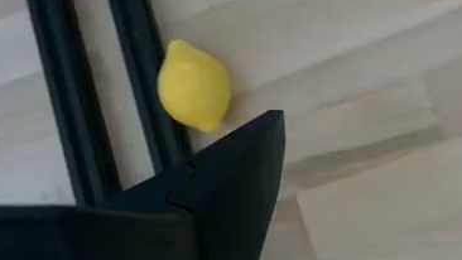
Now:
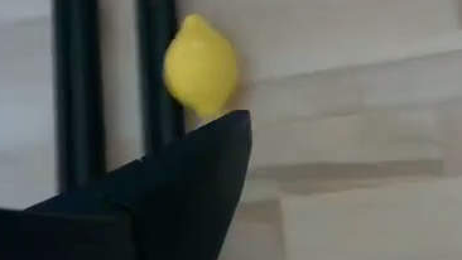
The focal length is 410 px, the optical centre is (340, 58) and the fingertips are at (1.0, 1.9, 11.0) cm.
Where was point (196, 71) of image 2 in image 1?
[190, 91]
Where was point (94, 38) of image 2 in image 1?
[87, 82]
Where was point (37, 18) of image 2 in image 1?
[31, 75]
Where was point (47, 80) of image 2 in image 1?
[51, 130]
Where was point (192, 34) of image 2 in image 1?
[179, 57]
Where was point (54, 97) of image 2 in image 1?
[62, 144]
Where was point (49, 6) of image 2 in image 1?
[40, 61]
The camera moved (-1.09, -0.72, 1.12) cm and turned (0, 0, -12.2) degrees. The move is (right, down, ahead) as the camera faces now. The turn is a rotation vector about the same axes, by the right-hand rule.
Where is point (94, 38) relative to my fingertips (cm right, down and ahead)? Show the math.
In image 1: (87, 82)
Lens distortion: small
Corrected for the turn = (87, 82) rotated by (0, 0, 12.2) degrees = (88, 28)
Parallax in y = 28 − 38 = -10 px
Pixels from centre = 28 − 58 = -30 px
Depth = (focal length × move down − pixels from centre × move ahead) / parallax = (410 × (-0.72) − (-30) × 1.12) / (-10) = (-295.2 − (-33.6)) / (-10) = -261.6 / (-10) = 26.2 cm
Right of the camera ≈ -16.0 cm
Down from the camera ≈ -1.3 cm
From the fingertips = (right, down, depth) − fingertips = (-16.0, -1.3, 26.2) − (1.0, 1.9, 11.0) = (-17.0, -3.2, 15.2) cm
Is that point where the fingertips would close? no
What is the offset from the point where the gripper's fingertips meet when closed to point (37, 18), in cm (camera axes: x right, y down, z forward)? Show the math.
In image 1: (31, 75)
Lens distortion: small
Corrected for the turn = (31, 75) rotated by (0, 0, 12.2) degrees = (34, 9)
Parallax in y = 9 − 18 = -9 px, too small to triangulate
Depth ≈ 25.5 cm
Right of the camera ≈ -19.1 cm
Down from the camera ≈ -2.5 cm
From the fingertips = (right, down, depth) − fingertips = (-19.1, -2.5, 25.5) − (1.0, 1.9, 11.0) = (-20.1, -4.4, 14.5) cm
Is that point where the fingertips would close? no
